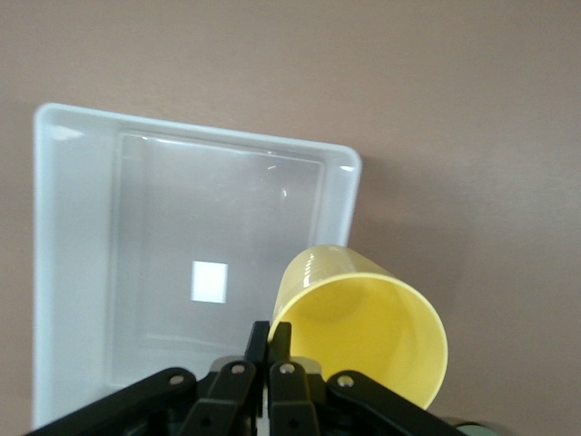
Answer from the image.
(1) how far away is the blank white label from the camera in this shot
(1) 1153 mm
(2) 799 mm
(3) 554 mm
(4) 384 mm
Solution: 4
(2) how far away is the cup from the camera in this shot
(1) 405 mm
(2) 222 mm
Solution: 2
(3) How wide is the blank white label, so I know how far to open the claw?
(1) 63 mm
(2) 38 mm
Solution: 2
